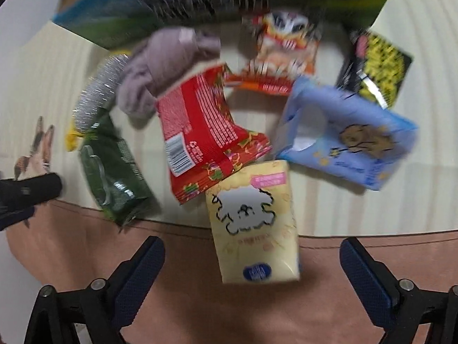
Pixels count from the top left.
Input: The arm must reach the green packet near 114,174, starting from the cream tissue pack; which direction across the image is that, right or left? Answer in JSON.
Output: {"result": "left"}
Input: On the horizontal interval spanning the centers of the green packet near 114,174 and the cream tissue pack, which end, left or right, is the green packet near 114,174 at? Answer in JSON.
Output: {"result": "left"}
